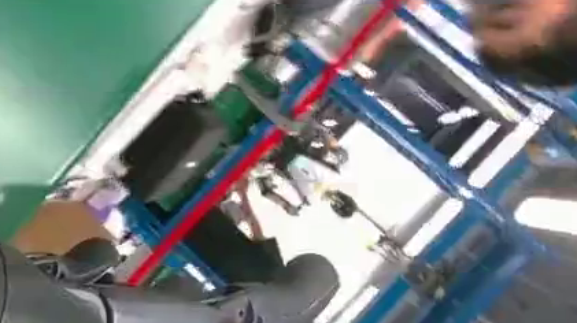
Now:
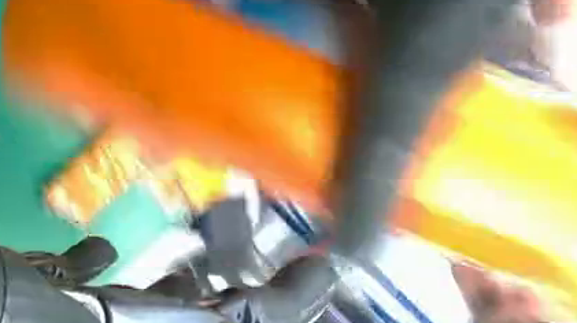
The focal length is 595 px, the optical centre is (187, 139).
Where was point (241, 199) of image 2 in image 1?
out of view
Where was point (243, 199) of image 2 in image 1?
out of view
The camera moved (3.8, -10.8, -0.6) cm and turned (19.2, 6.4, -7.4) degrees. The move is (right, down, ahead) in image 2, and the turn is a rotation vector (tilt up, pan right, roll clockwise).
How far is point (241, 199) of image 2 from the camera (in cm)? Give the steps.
Match in image 1: out of view, so can't triangulate
Depth ~ 113.9 cm
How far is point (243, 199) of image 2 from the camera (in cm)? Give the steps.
Match in image 1: out of view, so can't triangulate
Depth ~ 114.9 cm
